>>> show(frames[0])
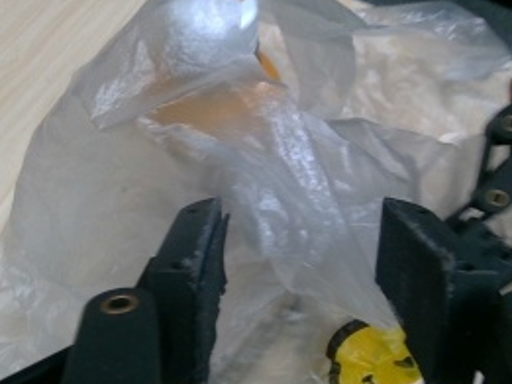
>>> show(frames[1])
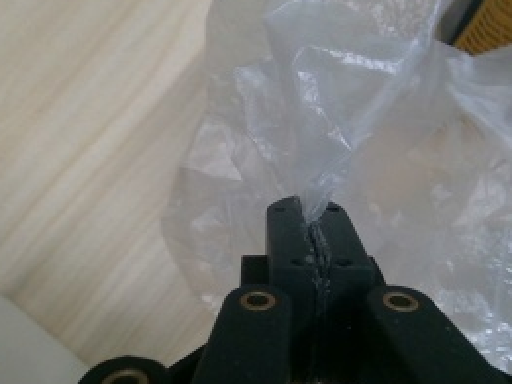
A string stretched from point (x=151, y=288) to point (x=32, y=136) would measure 10 centimeters.
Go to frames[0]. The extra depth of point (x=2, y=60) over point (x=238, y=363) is 10 centimeters.
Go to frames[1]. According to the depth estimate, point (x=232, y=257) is 19 centimeters from the camera.
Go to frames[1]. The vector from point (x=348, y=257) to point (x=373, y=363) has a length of 2 centimeters.
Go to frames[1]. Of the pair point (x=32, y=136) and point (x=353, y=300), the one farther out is point (x=32, y=136).
